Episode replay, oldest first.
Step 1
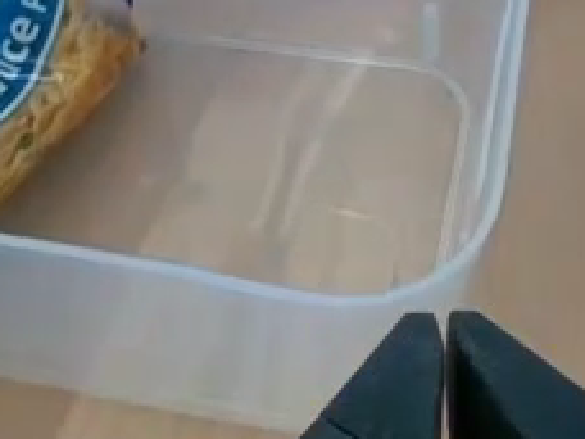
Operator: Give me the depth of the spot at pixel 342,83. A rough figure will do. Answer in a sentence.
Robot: The spot at pixel 342,83 has a depth from the camera of 26 cm.
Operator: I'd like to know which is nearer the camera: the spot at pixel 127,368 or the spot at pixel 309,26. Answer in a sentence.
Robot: The nearer to the camera, of the spot at pixel 127,368 and the spot at pixel 309,26, is the spot at pixel 127,368.
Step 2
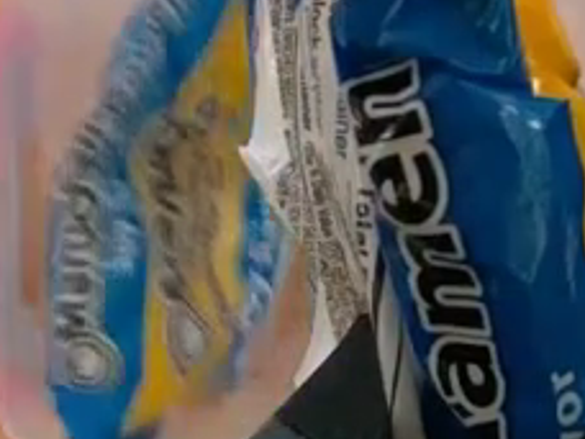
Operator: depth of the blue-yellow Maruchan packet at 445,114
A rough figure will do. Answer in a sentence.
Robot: Looking through the camera, the blue-yellow Maruchan packet at 445,114 is about 7 cm away.
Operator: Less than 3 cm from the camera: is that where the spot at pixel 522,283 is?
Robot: No.
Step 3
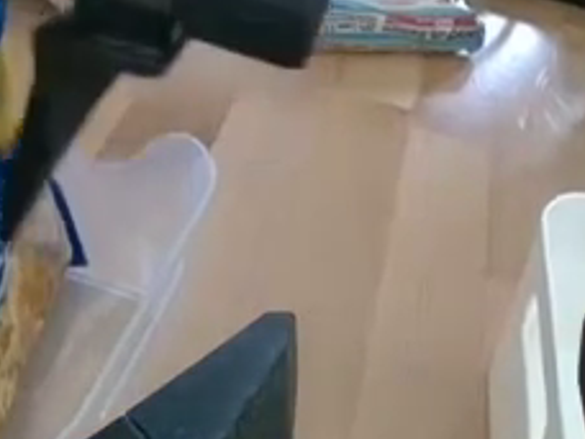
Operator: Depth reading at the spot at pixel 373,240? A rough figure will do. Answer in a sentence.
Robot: In camera coordinates, the spot at pixel 373,240 has a depth of 39 cm.
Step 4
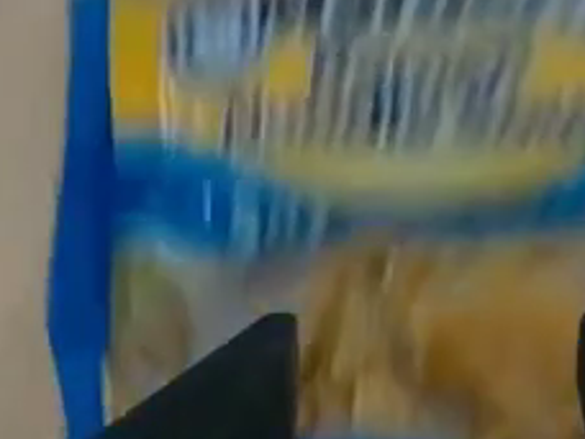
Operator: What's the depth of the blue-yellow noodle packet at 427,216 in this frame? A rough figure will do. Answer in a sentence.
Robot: In this image, the depth of the blue-yellow noodle packet at 427,216 is roughly 16 cm.
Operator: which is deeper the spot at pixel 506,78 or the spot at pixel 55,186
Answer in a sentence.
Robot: Between the spot at pixel 506,78 and the spot at pixel 55,186, the object deeper in the scene is the spot at pixel 55,186.
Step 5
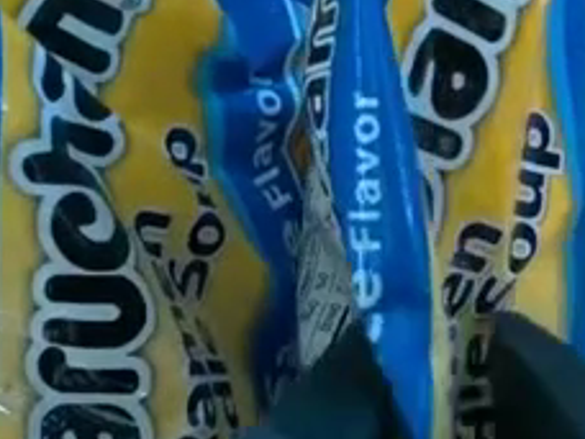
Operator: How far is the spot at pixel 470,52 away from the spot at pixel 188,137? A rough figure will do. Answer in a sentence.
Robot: The actual distance between the spot at pixel 470,52 and the spot at pixel 188,137 is close to 4 cm.
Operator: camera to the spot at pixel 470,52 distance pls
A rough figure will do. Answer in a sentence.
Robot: The spot at pixel 470,52 lies at roughly 10 cm from the camera.
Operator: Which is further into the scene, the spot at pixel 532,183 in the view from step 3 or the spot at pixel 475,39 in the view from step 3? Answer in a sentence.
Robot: For the spot at pixel 532,183 in the view from step 3 versus the spot at pixel 475,39 in the view from step 3, the deeper object is the spot at pixel 475,39 in the view from step 3.
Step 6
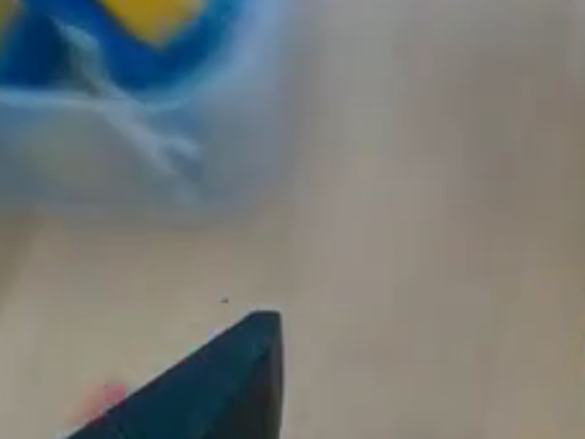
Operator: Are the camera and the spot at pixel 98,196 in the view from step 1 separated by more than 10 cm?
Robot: Yes.
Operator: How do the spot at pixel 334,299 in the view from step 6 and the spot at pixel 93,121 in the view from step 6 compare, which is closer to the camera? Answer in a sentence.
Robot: Comparing the spot at pixel 334,299 in the view from step 6 with the spot at pixel 93,121 in the view from step 6, the nearer to the camera is the spot at pixel 93,121 in the view from step 6.
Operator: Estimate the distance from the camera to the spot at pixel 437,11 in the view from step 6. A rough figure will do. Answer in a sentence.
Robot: The spot at pixel 437,11 in the view from step 6 sits 27 cm from the camera.
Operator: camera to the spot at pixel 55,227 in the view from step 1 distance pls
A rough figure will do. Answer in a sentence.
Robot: The distance from the camera to the spot at pixel 55,227 in the view from step 1 is 24 cm.
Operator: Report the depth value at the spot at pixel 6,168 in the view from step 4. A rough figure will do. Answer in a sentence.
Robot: The range from the camera to the spot at pixel 6,168 in the view from step 4 is 20 cm.
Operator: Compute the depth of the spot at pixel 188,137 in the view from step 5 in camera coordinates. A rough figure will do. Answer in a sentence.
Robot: The camera sees the spot at pixel 188,137 in the view from step 5 at a depth of 12 cm.
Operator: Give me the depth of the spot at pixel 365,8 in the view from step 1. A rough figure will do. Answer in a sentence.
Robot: The spot at pixel 365,8 in the view from step 1 lies at roughly 28 cm from the camera.
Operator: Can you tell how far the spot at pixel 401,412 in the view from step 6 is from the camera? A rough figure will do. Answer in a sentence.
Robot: The camera sees the spot at pixel 401,412 in the view from step 6 at a depth of 22 cm.
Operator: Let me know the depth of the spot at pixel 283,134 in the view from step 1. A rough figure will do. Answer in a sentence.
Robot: The z-distance from the camera to the spot at pixel 283,134 in the view from step 1 is 25 cm.
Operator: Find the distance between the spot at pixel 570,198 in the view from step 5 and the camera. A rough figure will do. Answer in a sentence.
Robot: From the lens, the spot at pixel 570,198 in the view from step 5 is about 11 cm away.
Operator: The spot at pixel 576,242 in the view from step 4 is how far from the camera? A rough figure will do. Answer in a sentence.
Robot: The camera's distance to the spot at pixel 576,242 in the view from step 4 comes out to 16 cm.
